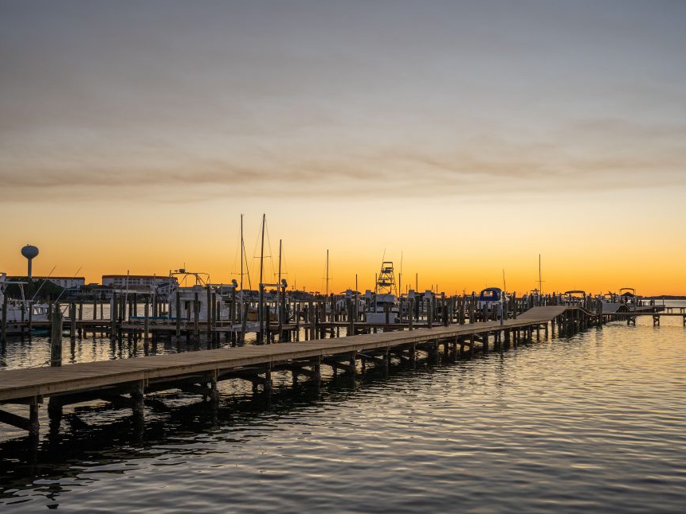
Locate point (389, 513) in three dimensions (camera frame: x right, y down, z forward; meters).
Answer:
(0.73, 4.05, 11.02)

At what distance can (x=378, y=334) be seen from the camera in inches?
1298

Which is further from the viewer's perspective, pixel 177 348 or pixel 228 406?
pixel 177 348

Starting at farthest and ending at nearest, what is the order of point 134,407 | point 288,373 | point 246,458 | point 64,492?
point 288,373
point 134,407
point 246,458
point 64,492

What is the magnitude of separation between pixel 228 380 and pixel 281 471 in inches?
565

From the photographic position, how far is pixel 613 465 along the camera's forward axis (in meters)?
13.7

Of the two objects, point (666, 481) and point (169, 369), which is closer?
point (666, 481)

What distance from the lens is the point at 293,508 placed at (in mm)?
11335

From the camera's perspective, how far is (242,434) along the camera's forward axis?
17.3 metres

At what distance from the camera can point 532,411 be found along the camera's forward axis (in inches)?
776

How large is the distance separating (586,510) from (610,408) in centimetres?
988

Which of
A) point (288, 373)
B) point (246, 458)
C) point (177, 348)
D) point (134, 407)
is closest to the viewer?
point (246, 458)

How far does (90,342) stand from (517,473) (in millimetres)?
44546

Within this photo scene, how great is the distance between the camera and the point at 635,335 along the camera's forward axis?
191ft

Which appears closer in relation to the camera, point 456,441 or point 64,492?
point 64,492

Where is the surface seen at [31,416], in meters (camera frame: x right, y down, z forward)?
(-6.81, 3.50, 15.56)

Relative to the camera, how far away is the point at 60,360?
1997cm

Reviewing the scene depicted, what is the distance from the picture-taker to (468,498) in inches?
463

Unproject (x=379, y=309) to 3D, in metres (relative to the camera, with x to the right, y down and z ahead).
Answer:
(3.76, 5.43, 71.43)

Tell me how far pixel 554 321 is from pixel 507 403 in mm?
46593

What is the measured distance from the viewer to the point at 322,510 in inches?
442

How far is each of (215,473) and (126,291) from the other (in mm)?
44311

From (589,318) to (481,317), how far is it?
16.5 metres
